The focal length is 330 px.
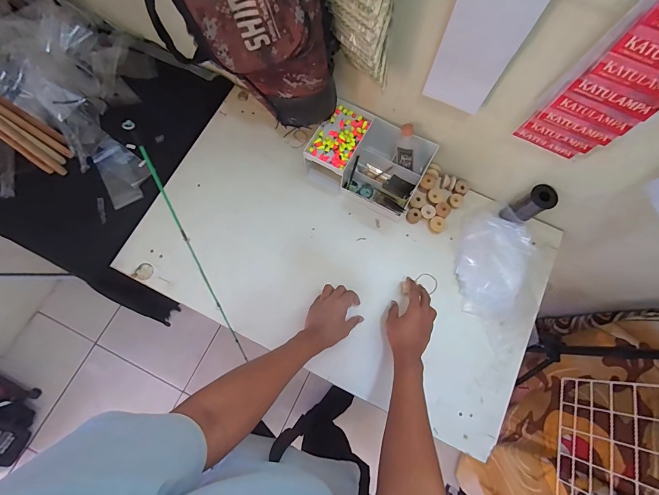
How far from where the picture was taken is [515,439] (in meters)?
1.013

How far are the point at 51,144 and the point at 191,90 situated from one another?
308mm

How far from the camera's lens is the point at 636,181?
53.0 cm

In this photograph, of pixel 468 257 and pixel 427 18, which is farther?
pixel 468 257

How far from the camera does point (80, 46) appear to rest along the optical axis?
759 millimetres

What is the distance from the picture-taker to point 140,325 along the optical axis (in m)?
1.302

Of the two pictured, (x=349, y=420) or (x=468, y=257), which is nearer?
(x=468, y=257)

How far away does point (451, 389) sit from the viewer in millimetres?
638

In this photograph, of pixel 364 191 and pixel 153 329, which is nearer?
pixel 364 191

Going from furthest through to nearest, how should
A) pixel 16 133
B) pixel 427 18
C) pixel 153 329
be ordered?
pixel 153 329, pixel 16 133, pixel 427 18

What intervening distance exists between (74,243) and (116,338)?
2.523ft

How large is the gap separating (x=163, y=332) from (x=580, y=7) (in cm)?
144.0

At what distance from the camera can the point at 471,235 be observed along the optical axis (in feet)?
2.266

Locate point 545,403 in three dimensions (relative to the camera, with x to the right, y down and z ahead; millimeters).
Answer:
(663, 480, 1022)

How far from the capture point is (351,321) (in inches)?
24.82

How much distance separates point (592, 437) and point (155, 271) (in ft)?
3.311

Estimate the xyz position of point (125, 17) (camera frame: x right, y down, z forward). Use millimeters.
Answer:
(-536, -603, 873)

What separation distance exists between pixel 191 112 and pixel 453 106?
1.860 ft

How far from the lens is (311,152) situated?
0.662 metres

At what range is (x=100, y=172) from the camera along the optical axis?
706 mm

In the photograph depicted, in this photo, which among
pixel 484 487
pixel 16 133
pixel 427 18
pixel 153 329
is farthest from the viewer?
pixel 153 329

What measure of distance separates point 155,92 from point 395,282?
69.1 centimetres

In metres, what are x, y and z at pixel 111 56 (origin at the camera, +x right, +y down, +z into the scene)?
(-0.503, -0.440, 0.768)
